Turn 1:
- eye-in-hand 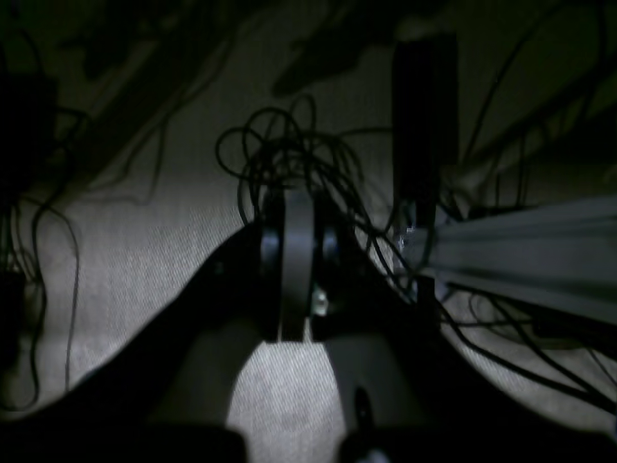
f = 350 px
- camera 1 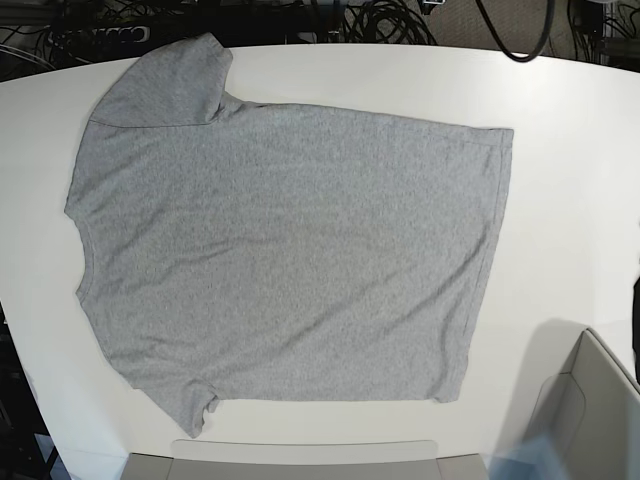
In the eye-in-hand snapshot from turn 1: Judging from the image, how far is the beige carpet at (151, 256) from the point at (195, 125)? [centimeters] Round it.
24 centimeters.
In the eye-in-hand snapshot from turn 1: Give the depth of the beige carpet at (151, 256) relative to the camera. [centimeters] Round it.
62 centimeters.
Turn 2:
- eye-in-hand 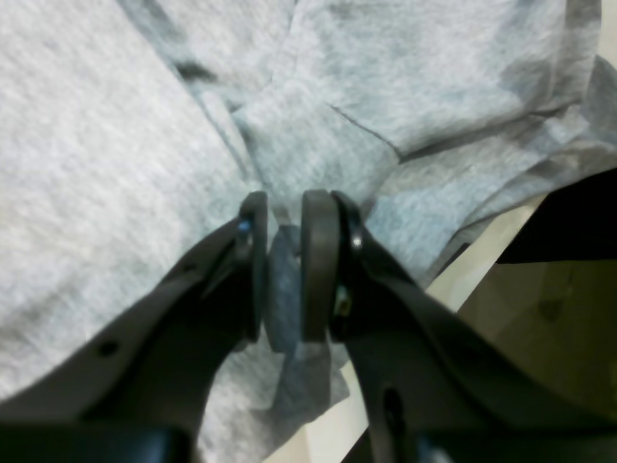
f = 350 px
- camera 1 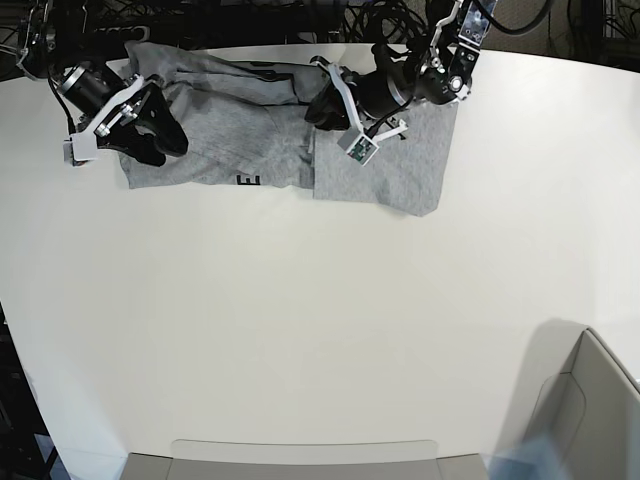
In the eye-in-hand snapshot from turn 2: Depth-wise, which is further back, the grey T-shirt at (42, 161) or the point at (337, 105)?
The point at (337, 105).
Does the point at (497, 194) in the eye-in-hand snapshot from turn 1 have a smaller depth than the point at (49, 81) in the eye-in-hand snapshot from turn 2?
No.
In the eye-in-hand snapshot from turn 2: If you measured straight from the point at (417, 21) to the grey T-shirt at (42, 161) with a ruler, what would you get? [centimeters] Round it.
17 centimeters.
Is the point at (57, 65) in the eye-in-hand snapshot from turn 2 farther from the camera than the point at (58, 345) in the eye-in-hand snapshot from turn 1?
No.
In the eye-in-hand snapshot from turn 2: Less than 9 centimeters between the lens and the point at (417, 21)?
No.
